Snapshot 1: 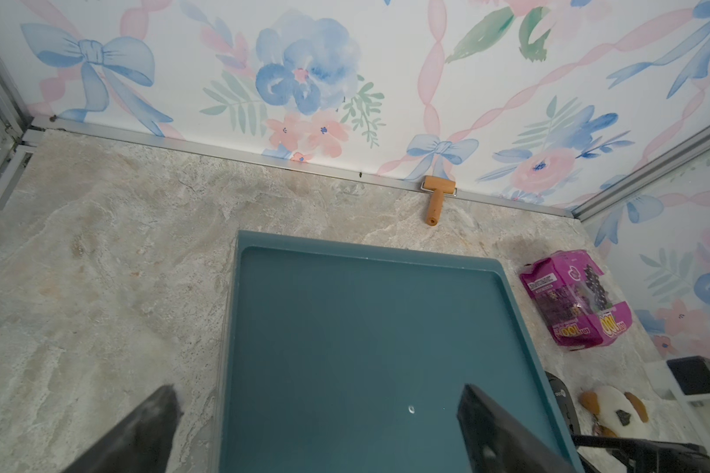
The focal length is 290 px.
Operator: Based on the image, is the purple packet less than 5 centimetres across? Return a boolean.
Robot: false
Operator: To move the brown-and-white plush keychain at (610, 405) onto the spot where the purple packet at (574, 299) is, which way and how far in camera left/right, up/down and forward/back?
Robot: left 2.2 centimetres, then up 14.4 centimetres, then forward 4.0 centimetres
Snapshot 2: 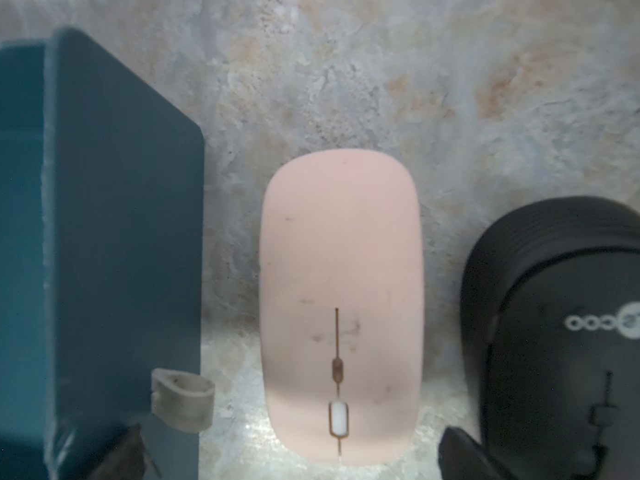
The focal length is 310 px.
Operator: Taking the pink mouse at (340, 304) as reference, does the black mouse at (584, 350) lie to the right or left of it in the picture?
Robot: right
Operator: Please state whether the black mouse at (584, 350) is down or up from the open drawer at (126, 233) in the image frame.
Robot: down
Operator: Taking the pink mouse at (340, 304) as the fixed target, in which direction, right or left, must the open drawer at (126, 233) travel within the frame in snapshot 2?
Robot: right
